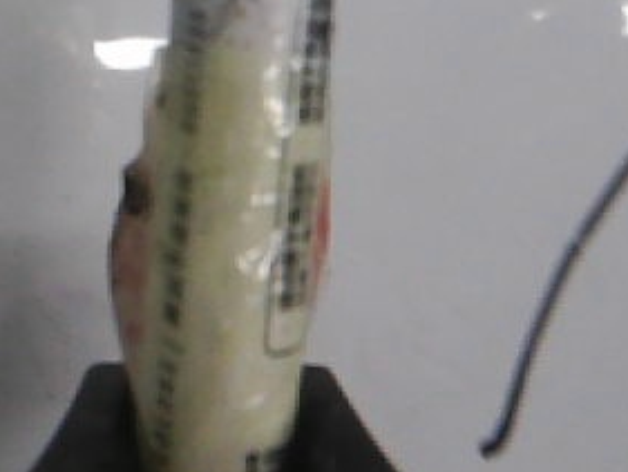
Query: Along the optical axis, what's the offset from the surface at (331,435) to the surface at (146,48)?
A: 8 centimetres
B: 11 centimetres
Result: A
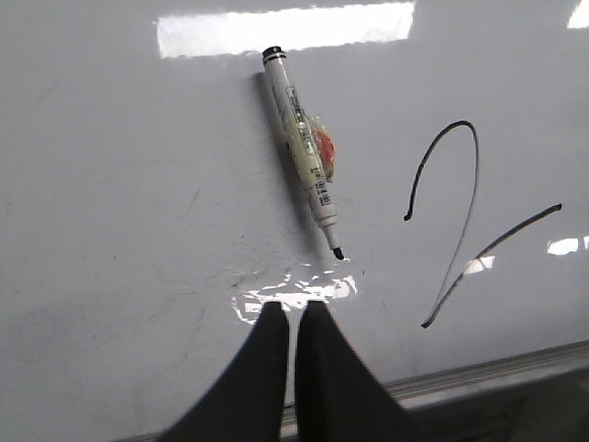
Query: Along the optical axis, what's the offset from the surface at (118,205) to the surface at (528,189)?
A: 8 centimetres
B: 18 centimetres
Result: A
